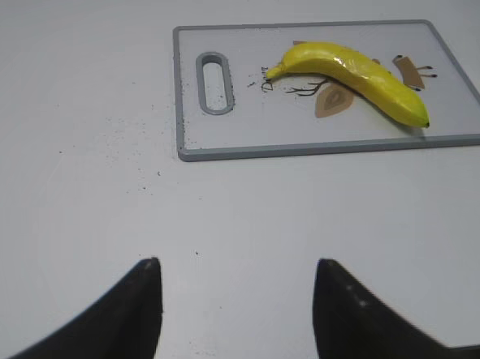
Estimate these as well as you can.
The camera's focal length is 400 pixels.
gripper advance to level with the cutting board seen at column 326, row 150:
31.3 cm.
end effector lateral offset to the cutting board seen at column 326, row 150:
9.9 cm to the right.
